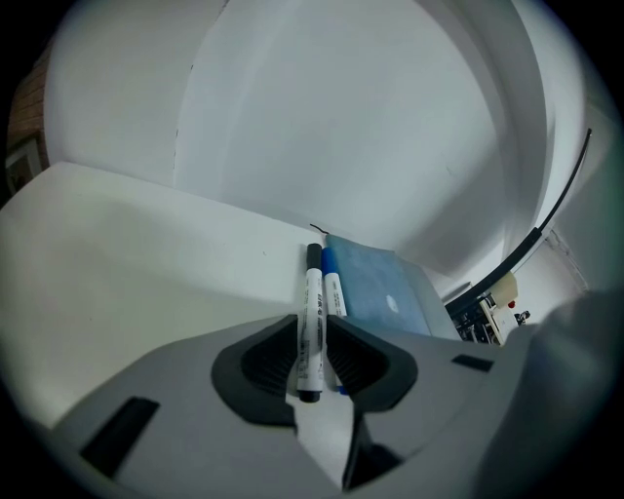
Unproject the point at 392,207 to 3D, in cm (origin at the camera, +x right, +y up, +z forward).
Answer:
(26.5, 12.9, 43.1)

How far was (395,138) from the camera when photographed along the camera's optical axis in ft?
0.911

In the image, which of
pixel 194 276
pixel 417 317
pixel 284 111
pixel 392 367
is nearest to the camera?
pixel 392 367

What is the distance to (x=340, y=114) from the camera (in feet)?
0.777

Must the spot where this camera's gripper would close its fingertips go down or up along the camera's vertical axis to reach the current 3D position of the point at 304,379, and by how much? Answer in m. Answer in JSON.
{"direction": "down", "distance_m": 0.042}

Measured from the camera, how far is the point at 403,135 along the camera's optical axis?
27.1cm

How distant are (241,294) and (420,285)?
12.84 inches

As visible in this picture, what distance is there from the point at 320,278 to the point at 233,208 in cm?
13.7

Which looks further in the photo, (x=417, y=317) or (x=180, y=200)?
(x=417, y=317)

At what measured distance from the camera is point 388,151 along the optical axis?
30.1cm

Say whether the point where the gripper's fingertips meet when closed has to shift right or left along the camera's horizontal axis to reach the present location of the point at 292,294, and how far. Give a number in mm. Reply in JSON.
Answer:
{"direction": "left", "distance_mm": 25}

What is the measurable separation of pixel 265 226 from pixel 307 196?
8.94 inches

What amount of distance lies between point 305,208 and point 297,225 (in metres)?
0.064

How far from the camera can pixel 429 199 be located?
41.8 centimetres

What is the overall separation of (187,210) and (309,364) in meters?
0.190

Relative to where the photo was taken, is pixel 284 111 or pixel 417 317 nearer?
pixel 417 317

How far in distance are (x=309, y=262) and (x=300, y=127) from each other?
0.276 meters

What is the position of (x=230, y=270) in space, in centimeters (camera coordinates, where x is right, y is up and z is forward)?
(-7.0, -2.1, 11.9)

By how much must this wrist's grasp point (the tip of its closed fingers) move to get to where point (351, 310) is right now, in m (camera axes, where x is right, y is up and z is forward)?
(0.033, -0.010, 0.027)

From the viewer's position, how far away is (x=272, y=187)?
0.339 metres

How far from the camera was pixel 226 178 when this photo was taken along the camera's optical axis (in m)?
0.298

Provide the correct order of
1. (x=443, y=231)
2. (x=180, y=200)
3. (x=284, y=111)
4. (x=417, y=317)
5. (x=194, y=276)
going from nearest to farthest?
(x=194, y=276) < (x=180, y=200) < (x=417, y=317) < (x=284, y=111) < (x=443, y=231)

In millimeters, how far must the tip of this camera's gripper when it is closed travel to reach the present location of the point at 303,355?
34

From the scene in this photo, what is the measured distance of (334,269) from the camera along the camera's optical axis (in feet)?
0.530

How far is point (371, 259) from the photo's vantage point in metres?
0.217

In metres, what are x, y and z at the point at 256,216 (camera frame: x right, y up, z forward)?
(-0.069, 0.039, 0.182)

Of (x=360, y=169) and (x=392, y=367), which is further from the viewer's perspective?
(x=360, y=169)
